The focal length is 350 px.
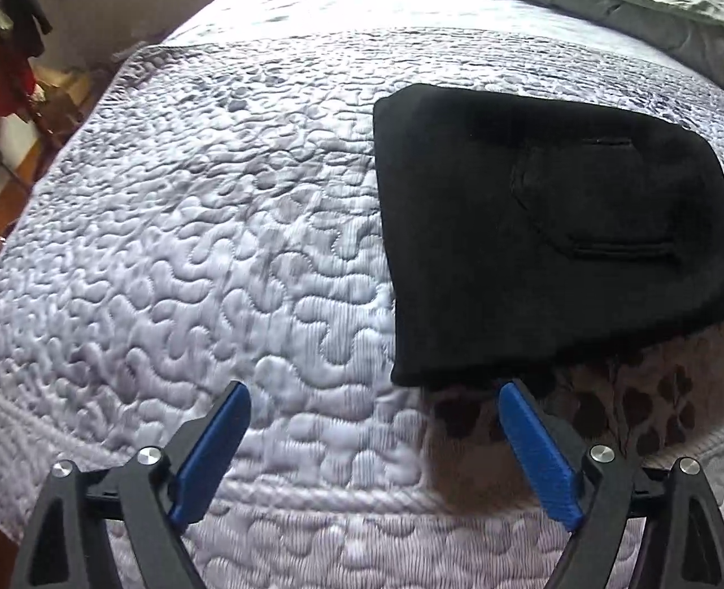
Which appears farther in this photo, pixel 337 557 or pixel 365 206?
pixel 365 206

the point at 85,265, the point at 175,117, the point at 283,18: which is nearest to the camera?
the point at 85,265

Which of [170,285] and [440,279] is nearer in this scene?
[440,279]

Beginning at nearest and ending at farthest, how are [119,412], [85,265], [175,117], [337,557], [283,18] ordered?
[337,557] < [119,412] < [85,265] < [175,117] < [283,18]

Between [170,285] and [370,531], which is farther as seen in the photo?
[170,285]

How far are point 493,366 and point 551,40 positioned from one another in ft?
2.041

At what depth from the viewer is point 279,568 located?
5.24 inches

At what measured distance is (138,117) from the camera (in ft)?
1.176

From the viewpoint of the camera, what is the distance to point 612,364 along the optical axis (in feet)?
0.572

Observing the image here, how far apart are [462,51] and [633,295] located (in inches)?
16.42

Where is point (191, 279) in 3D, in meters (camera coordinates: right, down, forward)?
(-0.114, -0.009, 0.212)

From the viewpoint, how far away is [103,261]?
0.231 meters

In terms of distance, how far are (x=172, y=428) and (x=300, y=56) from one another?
45.0 cm

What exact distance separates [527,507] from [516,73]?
447 mm

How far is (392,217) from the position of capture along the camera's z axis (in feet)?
0.576

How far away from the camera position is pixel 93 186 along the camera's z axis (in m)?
0.292

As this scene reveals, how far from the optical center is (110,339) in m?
0.196

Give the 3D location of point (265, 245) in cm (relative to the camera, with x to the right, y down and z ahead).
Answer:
(-6.3, -3.2, 22.0)

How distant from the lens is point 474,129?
0.200m

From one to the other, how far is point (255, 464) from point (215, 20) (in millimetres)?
928

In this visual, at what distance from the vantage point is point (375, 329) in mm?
190

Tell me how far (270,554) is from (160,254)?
0.694 ft

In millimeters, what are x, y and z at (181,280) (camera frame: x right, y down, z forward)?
(-123, -9, 212)
